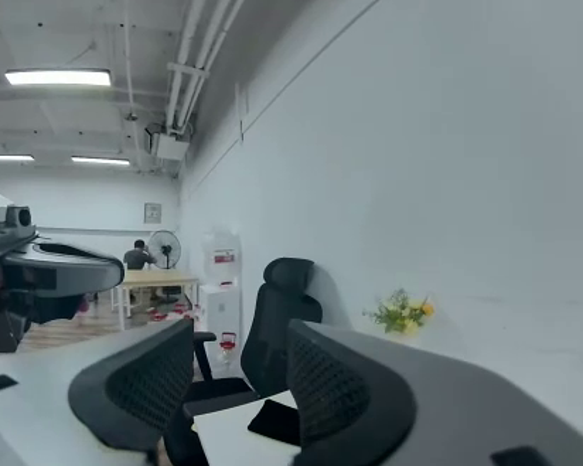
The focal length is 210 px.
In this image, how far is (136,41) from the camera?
154.5cm

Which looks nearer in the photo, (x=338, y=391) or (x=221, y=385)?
(x=338, y=391)

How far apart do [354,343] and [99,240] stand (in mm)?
6356

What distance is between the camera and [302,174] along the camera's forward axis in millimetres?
1065

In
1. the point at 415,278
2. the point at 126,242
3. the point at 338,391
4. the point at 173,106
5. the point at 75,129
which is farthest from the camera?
the point at 126,242

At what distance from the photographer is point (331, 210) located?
35.87 inches

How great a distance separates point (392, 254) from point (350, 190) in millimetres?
285

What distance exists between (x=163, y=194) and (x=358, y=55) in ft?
19.06

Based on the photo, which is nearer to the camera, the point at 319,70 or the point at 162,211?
the point at 319,70

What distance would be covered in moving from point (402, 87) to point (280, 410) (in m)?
1.01

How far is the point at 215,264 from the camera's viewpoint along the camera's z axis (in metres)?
1.62

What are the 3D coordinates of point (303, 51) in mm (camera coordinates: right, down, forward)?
(115, -977, 970)

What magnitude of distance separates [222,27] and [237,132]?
870mm

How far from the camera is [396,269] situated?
0.68 m

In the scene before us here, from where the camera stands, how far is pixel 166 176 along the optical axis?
514.0cm

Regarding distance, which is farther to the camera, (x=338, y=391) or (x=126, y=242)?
(x=126, y=242)

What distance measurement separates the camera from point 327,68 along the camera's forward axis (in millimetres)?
862

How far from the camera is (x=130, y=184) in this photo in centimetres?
455.2

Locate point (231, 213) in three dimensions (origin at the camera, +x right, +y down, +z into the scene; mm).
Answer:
(-541, -180, 1886)

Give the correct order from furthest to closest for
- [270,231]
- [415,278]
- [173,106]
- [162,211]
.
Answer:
[162,211]
[173,106]
[270,231]
[415,278]

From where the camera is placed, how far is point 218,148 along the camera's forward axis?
2221mm

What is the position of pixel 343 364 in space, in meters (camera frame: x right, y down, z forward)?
(0.019, 0.043, 0.067)

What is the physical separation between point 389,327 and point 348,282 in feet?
0.99
